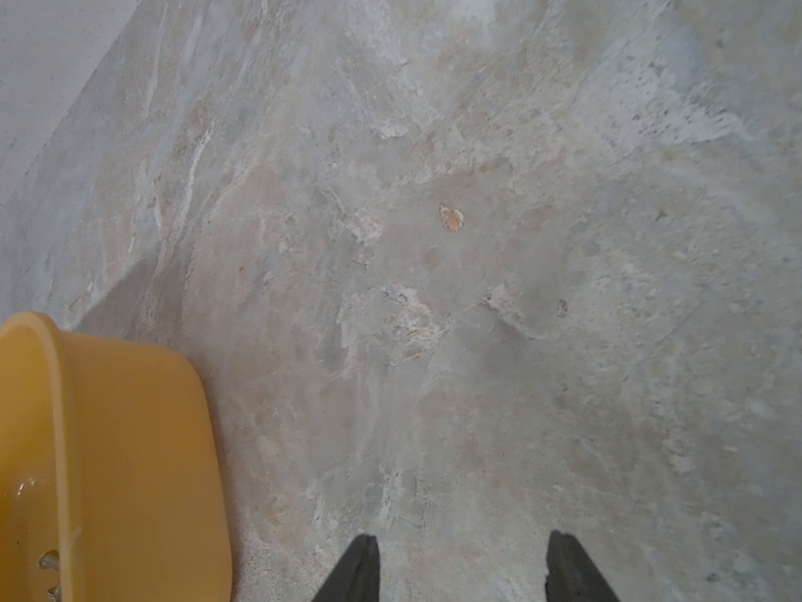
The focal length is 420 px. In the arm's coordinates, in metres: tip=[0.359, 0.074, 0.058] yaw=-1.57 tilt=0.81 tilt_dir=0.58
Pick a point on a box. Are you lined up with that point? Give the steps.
Box: at (72, 434)
Going straight down, the gripper lands at: (535, 509)
Offset right in the image: about -0.146 m
Offset up in the image: about 0.019 m
Image right, in the arm's axes = (cos(yaw), sin(yaw)) = (cos(-1.57), sin(-1.57)) = (0.001, -1.000)
Image up, in the arm's axes = (-sin(yaw), cos(yaw)) = (1.000, 0.001)
Move = offset right * image right + offset up * image up = -0.146 * (0.001, -1.000) + 0.019 * (1.000, 0.001) = (0.019, 0.146) m
Goal = tip + move = (0.359, 0.074) + (0.019, 0.146) = (0.378, 0.220) m
Distance to move = sqrt(0.019^2 + 0.146^2) = 0.147 m
Lined up (within 0.02 m)? 0.147 >= 0.02, so no
